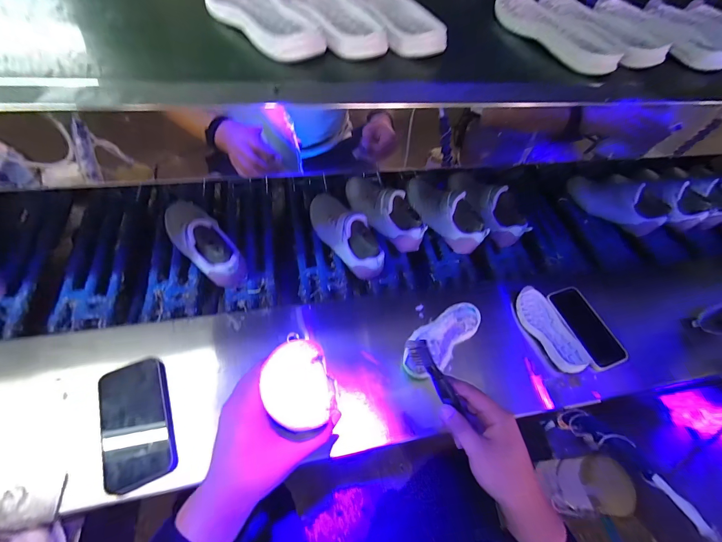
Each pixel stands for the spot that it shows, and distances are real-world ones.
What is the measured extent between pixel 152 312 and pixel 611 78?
0.820 metres

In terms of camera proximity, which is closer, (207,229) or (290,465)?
(290,465)

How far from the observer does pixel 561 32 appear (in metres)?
0.470

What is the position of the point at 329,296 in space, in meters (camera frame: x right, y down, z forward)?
(-0.063, 0.050, 0.627)

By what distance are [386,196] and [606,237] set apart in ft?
2.042

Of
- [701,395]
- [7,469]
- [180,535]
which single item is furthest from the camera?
[701,395]

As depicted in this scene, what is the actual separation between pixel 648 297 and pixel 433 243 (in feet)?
1.957

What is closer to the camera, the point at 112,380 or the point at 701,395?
the point at 112,380

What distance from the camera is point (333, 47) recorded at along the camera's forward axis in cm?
38.2

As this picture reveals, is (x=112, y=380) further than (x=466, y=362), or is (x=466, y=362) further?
(x=466, y=362)

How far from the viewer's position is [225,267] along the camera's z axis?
560 mm

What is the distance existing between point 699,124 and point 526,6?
0.794m

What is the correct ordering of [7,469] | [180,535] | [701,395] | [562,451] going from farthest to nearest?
[701,395] > [562,451] > [7,469] > [180,535]

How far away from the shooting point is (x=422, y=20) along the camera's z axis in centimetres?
42.8

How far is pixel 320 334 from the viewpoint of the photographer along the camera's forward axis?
24.35 inches

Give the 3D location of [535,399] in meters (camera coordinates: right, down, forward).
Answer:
(0.387, 0.284, 0.701)

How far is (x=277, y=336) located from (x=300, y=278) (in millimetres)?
147

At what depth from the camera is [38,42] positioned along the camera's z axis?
13.21 inches

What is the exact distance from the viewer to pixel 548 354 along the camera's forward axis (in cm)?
55.7

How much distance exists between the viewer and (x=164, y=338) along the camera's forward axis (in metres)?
0.521

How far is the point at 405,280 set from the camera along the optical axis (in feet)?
2.195

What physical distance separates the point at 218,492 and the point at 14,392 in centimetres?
39.8

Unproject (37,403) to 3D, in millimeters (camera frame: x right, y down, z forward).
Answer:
(-457, 186, 447)
